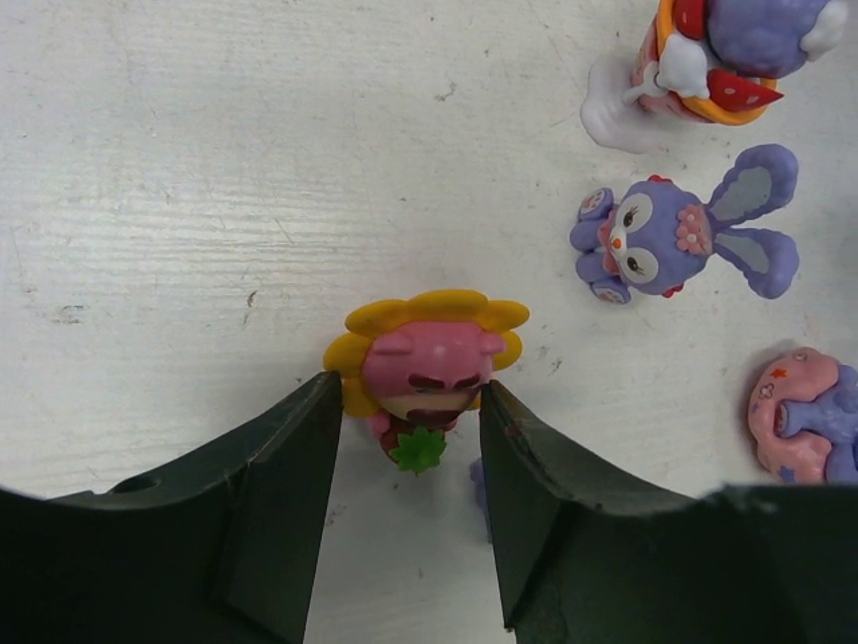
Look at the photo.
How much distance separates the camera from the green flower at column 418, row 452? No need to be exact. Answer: Approximately 16 centimeters.
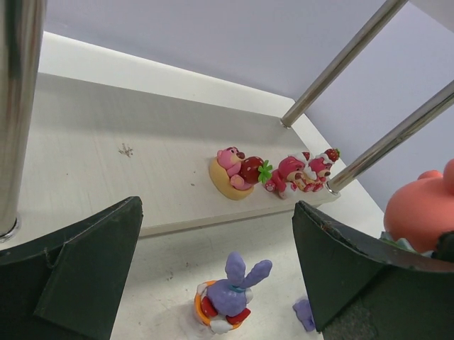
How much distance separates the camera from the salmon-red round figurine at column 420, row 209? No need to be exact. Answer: Approximately 10 centimeters.
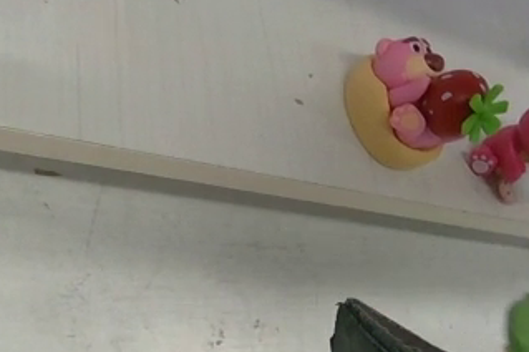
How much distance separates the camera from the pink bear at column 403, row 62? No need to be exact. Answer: Approximately 31 centimeters.
